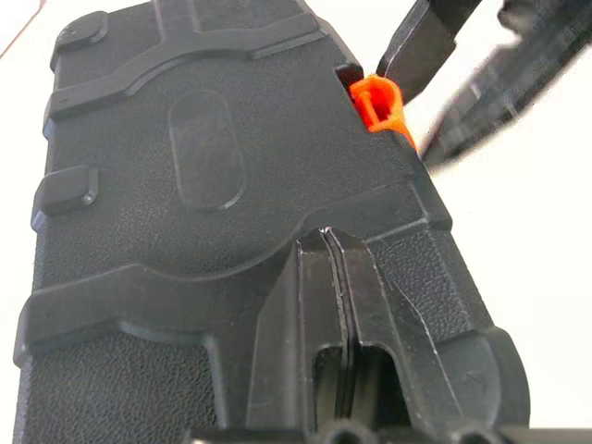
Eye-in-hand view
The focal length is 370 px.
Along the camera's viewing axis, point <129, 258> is 0.106 m out.
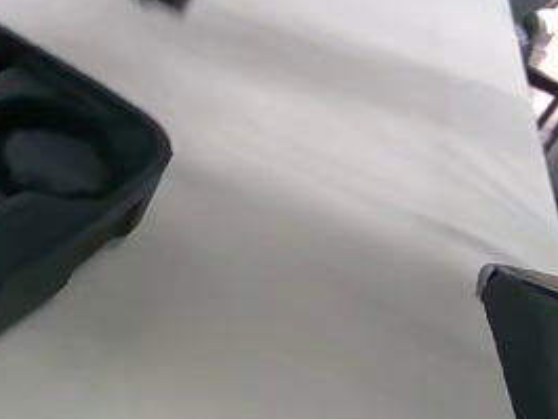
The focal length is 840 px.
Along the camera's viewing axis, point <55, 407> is 0.190 m out.
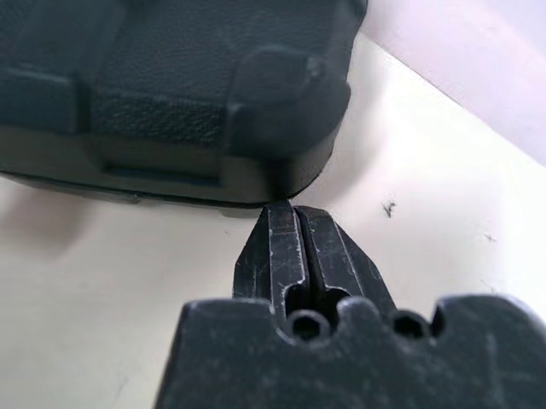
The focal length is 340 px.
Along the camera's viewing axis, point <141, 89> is 0.074 m out.
